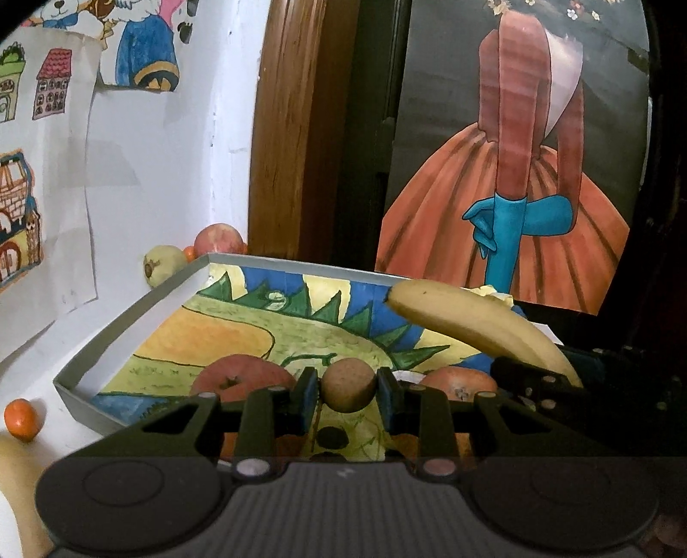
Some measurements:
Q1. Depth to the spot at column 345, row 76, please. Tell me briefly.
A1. Its depth is about 46.8 centimeters.

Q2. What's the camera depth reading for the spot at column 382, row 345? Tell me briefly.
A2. Maybe 28.9 centimeters.

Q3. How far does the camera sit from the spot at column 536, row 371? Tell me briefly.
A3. The depth is 14.4 centimeters.

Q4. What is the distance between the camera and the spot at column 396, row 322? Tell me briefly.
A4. About 33.1 centimeters from the camera.

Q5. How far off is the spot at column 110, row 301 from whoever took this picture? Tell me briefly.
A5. About 27.4 centimeters.

